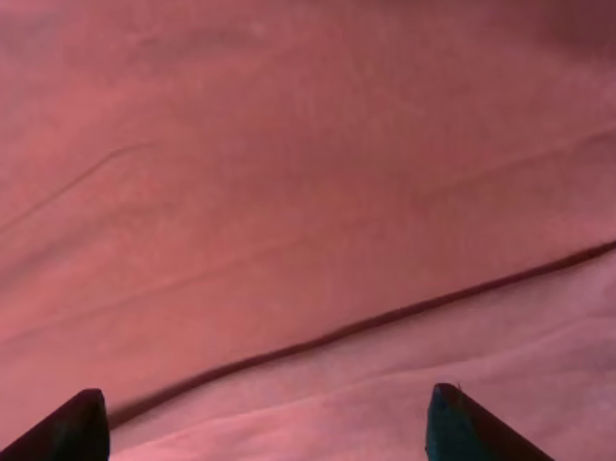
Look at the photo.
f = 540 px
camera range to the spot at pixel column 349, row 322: 22 centimetres
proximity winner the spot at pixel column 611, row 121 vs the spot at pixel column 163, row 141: the spot at pixel column 611, row 121
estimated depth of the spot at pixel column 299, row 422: 24 centimetres
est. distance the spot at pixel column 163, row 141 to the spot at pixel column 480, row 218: 13 centimetres
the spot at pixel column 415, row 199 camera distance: 20 centimetres
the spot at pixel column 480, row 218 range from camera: 20 centimetres
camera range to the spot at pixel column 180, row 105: 22 centimetres
